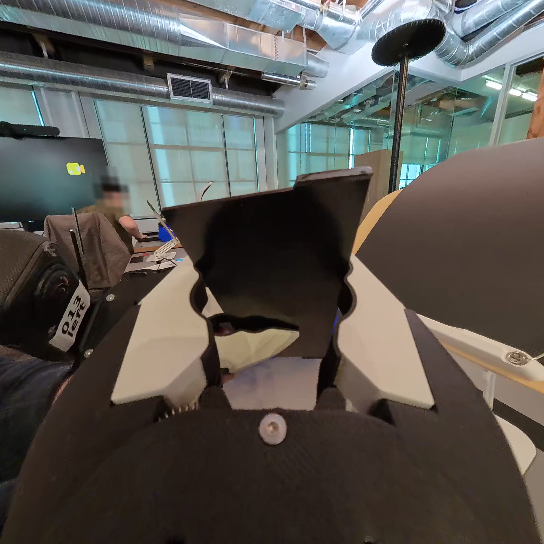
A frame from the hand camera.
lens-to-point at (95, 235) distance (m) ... 1.75
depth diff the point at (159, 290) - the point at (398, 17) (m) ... -2.18
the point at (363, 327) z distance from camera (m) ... 0.08
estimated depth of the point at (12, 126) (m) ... 2.50
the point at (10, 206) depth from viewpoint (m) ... 2.70
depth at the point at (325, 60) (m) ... 3.45
